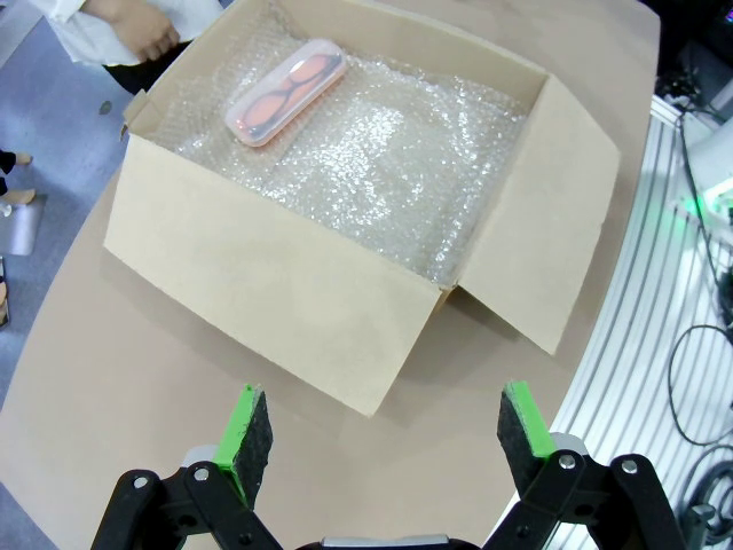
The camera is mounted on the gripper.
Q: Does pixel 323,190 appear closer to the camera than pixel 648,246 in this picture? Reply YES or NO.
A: YES
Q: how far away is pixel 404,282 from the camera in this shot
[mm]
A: 309 millimeters
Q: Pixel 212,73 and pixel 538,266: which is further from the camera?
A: pixel 212,73
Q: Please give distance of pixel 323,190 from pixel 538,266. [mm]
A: 231 millimeters
